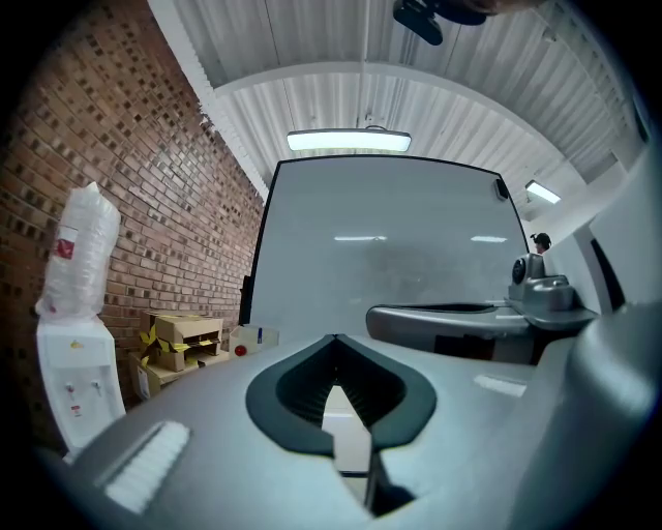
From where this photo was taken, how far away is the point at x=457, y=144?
4.5ft

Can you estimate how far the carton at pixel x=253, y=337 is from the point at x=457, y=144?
8.9ft

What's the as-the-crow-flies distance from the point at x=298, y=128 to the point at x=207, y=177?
3.8ft

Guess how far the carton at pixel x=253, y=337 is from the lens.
1.2ft

